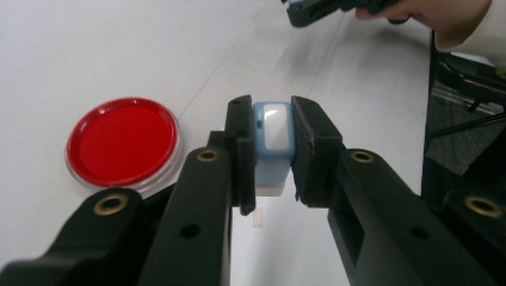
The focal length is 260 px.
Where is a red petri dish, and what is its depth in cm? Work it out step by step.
Pixel: (123, 144)
Edges: (69, 138), (178, 147)
Size in pixels = √((178 − 69)² + (147 − 138)²) = 109 px
Real size ≈ 7.6 cm
Distance = focal length × real size / size in pixels = 260 × 7.6 / 109 = 18.1 cm
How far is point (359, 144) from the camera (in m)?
0.219
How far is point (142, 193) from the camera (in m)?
0.181
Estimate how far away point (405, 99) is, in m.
0.252
